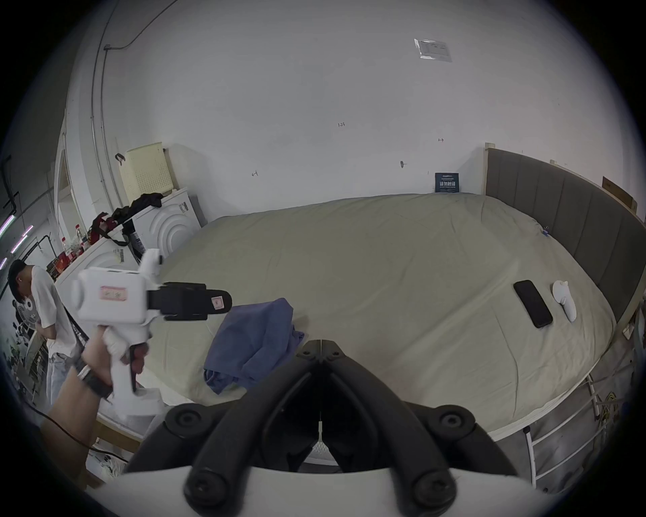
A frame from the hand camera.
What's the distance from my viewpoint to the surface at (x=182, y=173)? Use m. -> about 1.255 metres
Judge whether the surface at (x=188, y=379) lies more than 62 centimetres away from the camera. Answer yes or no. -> no
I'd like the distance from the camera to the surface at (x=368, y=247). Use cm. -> about 61.4 centimetres
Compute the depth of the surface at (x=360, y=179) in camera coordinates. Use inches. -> about 44.3 inches
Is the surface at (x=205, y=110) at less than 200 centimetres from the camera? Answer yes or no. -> yes
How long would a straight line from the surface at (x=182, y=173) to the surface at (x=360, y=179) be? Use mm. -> about 1482 millimetres
